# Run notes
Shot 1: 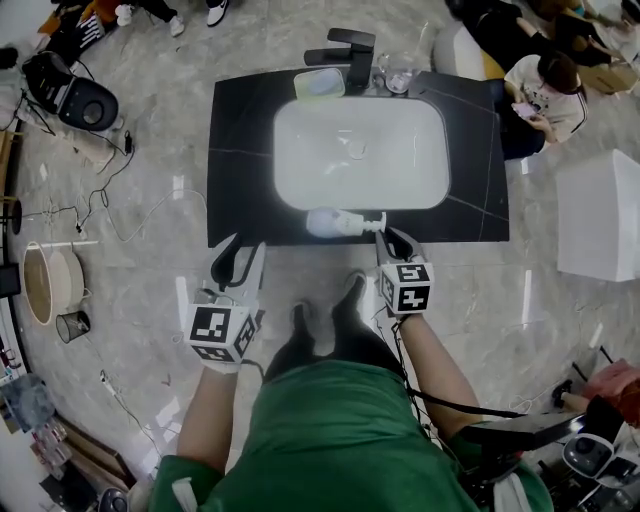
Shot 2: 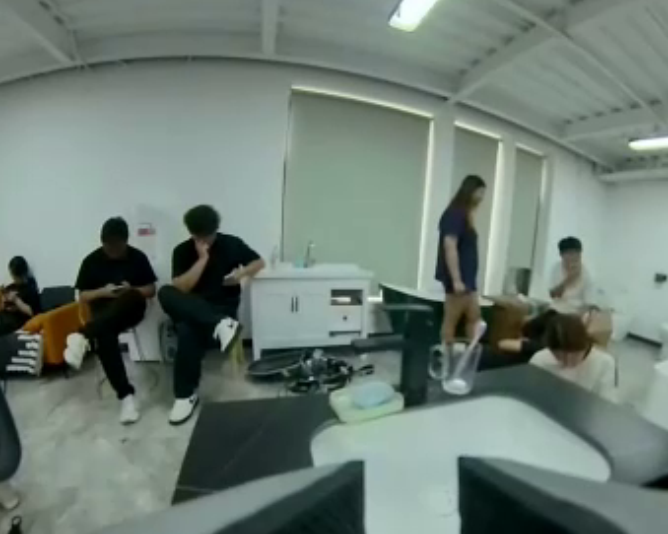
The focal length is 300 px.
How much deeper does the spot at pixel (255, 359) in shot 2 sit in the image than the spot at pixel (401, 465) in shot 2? approx. 6.4 ft
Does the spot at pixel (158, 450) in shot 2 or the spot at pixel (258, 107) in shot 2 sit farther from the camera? the spot at pixel (258, 107) in shot 2
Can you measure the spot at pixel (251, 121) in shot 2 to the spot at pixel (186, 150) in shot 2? approx. 2.1 ft
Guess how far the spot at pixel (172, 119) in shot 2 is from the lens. approx. 8.4 ft
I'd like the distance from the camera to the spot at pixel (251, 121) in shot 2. approx. 8.9 ft
